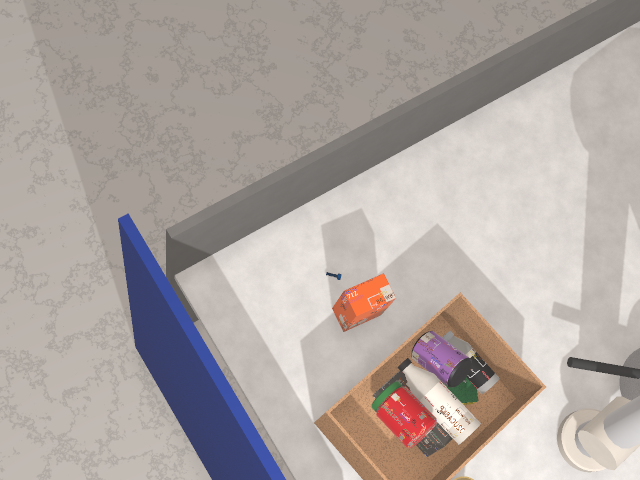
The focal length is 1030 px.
Q: Depth of the box seen at <363, 302> from the viewer?
A: The distance from the camera to the box seen at <363, 302> is 2.12 meters.
Q: What is the true 3D distance from the bottle seen at <440, 402> to the box seen at <363, 302>?
A: The Euclidean distance from the bottle seen at <440, 402> to the box seen at <363, 302> measures 0.25 meters.
Q: How far off is the jar seen at <403, 414> from whoever took this picture?
A: The jar seen at <403, 414> lies at roughly 2.02 meters from the camera.
